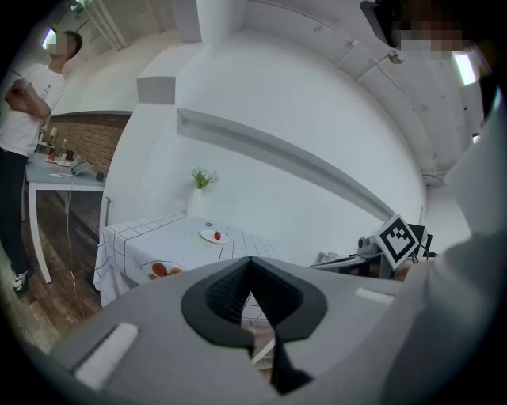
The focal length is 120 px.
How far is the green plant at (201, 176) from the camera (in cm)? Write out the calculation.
True span ≈ 12.8 cm
Endpoints: (195, 180), (213, 172)
Span in the image = sqrt((213 - 195)^2 + (180 - 172)^2) = 20 px
Depth = focal length * true span / span in the image = 120 * 12.8 / 20 = 76.8 cm
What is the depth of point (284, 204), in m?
0.962
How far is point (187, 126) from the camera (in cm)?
82.1
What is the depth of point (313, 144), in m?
0.806
